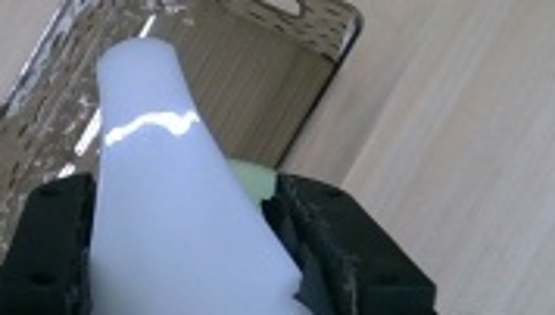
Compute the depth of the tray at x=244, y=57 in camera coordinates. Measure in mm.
451 mm

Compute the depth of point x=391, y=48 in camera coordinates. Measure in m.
0.455 m

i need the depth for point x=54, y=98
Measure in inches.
16.6 in

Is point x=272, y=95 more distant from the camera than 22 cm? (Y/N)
Y

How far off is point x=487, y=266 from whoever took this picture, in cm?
43.2 cm

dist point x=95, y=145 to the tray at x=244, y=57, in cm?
11.3 cm

